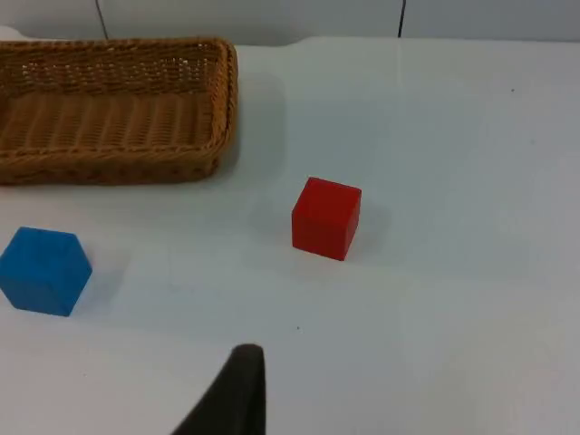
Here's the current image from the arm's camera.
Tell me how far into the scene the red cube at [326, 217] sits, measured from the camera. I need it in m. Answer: The depth is 0.458 meters.
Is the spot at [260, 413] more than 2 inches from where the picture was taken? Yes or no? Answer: Yes
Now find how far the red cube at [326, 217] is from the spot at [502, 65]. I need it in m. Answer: Around 0.375 meters.
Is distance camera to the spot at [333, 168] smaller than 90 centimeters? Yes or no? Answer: Yes
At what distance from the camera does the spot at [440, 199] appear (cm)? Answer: It's roughly 53.5 centimeters from the lens.
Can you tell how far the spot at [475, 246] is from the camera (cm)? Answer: I'd estimate 49.7 centimeters.
